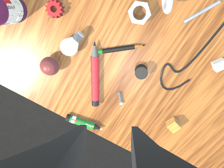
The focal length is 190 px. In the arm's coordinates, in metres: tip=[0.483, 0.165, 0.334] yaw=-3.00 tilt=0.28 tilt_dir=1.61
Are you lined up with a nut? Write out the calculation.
Nut: pixel (147, 13)
Where the gripper would land: (124, 49)
Error right in the picture ≈ 0.041 m
Error up in the picture ≈ 0.070 m
Picture right, in the arm's axes = (cos(yaw), sin(yaw)) = (cos(-3.00), sin(-3.00)) = (-0.990, -0.141)
Picture up, in the arm's axes = (-sin(yaw), cos(yaw)) = (0.141, -0.990)
Move = error right × picture right + error up × picture up = 0.041 × (-0.990, -0.141) + 0.070 × (0.141, -0.990) = (-0.031, -0.075) m
New position = tip + move = (0.483, 0.165) + (-0.031, -0.075) = (0.452, 0.090) m
Length of the move = √((-0.031)² + (-0.075)²) = 0.081 m
Lined up (within 0.02 m)? 0.081 ≥ 0.02, so no
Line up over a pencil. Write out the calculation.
Pencil: pixel (119, 49)
Where the gripper would land: (124, 49)
Error right in the picture ≈ -0.010 m
Error up in the picture ≈ 0.000 m
Picture right, in the arm's axes = (cos(yaw), sin(yaw)) = (cos(-3.00), sin(-3.00)) = (-0.990, -0.141)
Picture up, in the arm's axes = (-sin(yaw), cos(yaw)) = (0.141, -0.990)
Move = error right × picture right + error up × picture up = -0.010 × (-0.990, -0.141) + 0.000 × (0.141, -0.990) = (0.010, 0.001) m
New position = tip + move = (0.483, 0.165) + (0.010, 0.001) = (0.493, 0.166) m
Length of the move = √(0.010² + 0.001²) = 0.010 m
Lined up before moving (within 0.02 m)? 0.010 < 0.02, so yes
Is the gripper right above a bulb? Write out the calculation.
Bulb: pixel (71, 44)
Where the gripper would land: (124, 49)
Error right in the picture ≈ -0.104 m
Error up in the picture ≈ 0.011 m
Picture right, in the arm's axes = (cos(yaw), sin(yaw)) = (cos(-3.00), sin(-3.00)) = (-0.990, -0.141)
Picture up, in the arm's axes = (-sin(yaw), cos(yaw)) = (0.141, -0.990)
Move = error right × picture right + error up × picture up = -0.104 × (-0.990, -0.141) + 0.011 × (0.141, -0.990) = (0.105, 0.004) m
New position = tip + move = (0.483, 0.165) + (0.105, 0.004) = (0.588, 0.169) m
Length of the move = √(0.105² + 0.004²) = 0.105 m
Lined up (within 0.02 m)? 0.105 ≥ 0.02, so no
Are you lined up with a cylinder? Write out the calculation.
Cylinder: pixel (141, 71)
Where the gripper would land: (124, 49)
Error right in the picture ≈ 0.037 m
Error up in the picture ≈ -0.043 m
Picture right, in the arm's axes = (cos(yaw), sin(yaw)) = (cos(-3.00), sin(-3.00)) = (-0.990, -0.141)
Picture up, in the arm's axes = (-sin(yaw), cos(yaw)) = (0.141, -0.990)
Move = error right × picture right + error up × picture up = 0.037 × (-0.990, -0.141) + (-0.043) × (0.141, -0.990) = (-0.043, 0.037) m
New position = tip + move = (0.483, 0.165) + (-0.043, 0.037) = (0.440, 0.202) m
Length of the move = √((-0.043)² + 0.037²) = 0.057 m
Lined up (within 0.02 m)? 0.057 ≥ 0.02, so no
